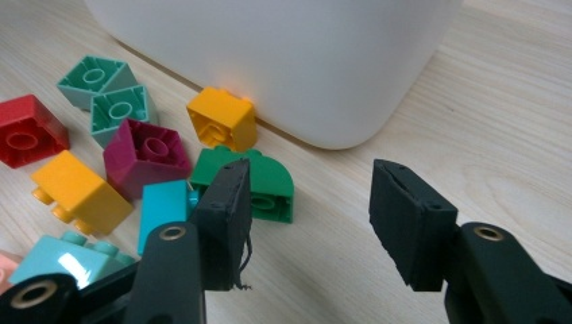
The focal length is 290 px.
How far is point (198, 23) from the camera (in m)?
0.14
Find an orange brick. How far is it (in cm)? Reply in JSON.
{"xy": [223, 118], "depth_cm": 15.4}
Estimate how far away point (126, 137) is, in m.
0.15
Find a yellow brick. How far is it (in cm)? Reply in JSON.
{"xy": [81, 192], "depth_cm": 13.0}
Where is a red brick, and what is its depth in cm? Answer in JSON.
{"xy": [27, 132], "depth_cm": 16.2}
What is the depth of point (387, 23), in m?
0.10
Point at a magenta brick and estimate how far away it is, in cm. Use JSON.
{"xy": [145, 153], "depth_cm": 15.3}
